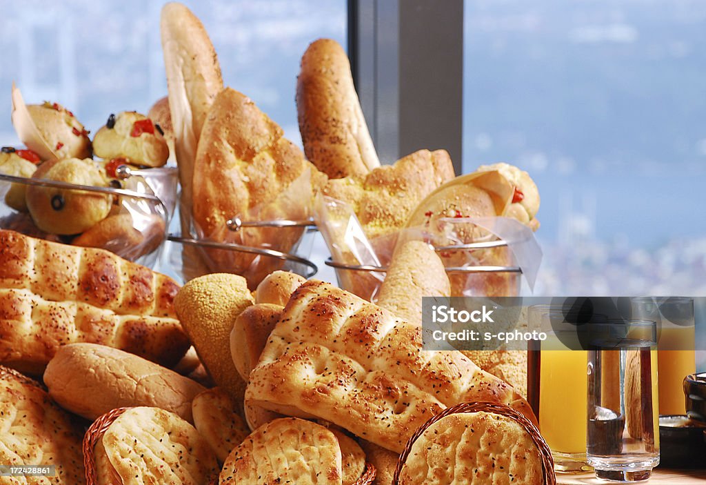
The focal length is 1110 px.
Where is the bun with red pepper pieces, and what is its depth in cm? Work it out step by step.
Location: (67, 201)
Endpoints: (32, 216), (105, 179)
Size in the image = √((105 − 32)² + (216 − 179)²) = 82 px
True size ≈ 8.7 cm
Distance from the camera = focal length × true size / size in the image = 1110 × 8.7 / 82 = 117.8 cm
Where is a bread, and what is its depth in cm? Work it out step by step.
Location: (363, 370)
Endpoints: (266, 346), (531, 410)
Size in the image = √((531 − 266)² + (410 − 346)²) = 273 px
True size ≈ 22.5 cm
Distance from the camera = focal length × true size / size in the image = 1110 × 22.5 / 273 = 91.5 cm
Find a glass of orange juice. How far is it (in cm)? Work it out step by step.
Location: (558, 390)
Endpoints: (547, 305), (571, 472)
Size in the image = √((571 − 547)² + (472 − 305)²) = 169 px
True size ≈ 14.5 cm
Distance from the camera = focal length × true size / size in the image = 1110 × 14.5 / 169 = 95.2 cm
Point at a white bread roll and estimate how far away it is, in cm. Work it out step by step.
Location: (114, 383)
Endpoints: (45, 372), (202, 391)
Size in the image = √((202 − 45)² + (391 − 372)²) = 158 px
True size ≈ 14.1 cm
Distance from the camera = focal length × true size / size in the image = 1110 × 14.1 / 158 = 99.1 cm
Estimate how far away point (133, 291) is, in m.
1.123
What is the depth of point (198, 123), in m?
1.323
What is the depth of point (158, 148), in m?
1.267
